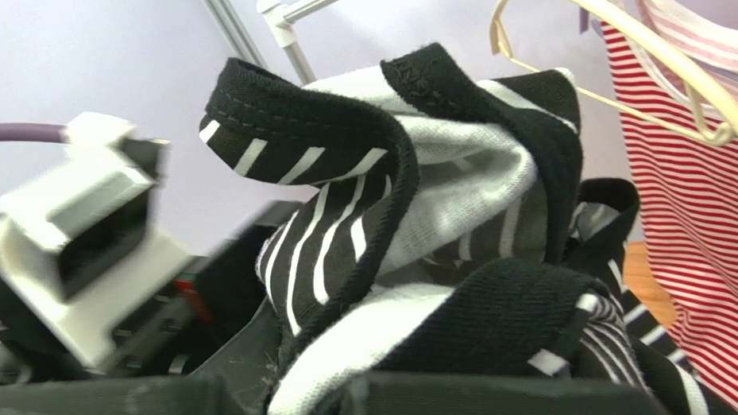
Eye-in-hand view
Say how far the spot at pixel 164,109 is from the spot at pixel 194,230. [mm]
Straight line: 235 millimeters.

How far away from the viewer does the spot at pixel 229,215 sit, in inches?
Depth: 40.6 inches.

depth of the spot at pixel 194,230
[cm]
Roughly 96.7 centimeters from the viewpoint.

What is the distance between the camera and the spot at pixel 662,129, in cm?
Close to 54.8 centimeters.

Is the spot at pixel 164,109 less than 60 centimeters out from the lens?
no

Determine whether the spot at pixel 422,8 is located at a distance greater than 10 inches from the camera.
yes

